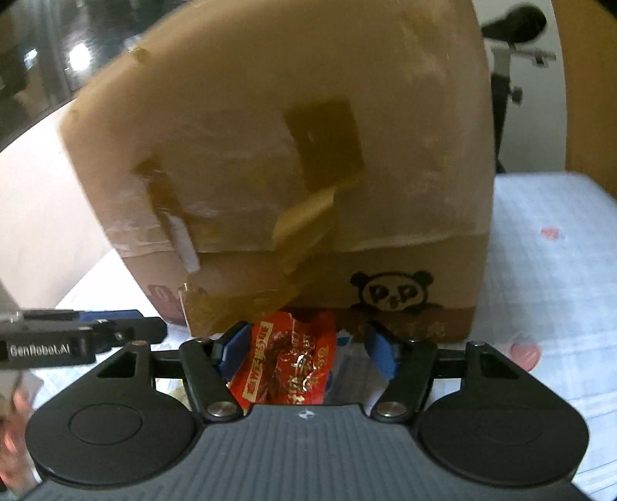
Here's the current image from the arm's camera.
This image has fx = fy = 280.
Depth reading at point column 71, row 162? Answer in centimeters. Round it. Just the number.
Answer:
17
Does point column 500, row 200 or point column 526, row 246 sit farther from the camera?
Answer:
point column 500, row 200
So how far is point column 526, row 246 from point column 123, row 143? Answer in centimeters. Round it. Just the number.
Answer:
34
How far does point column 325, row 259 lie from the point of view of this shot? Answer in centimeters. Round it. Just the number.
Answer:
15
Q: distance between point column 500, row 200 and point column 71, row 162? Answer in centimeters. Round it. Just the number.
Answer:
45
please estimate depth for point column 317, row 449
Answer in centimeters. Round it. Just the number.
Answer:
4
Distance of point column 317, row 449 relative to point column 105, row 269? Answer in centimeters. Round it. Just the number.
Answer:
52
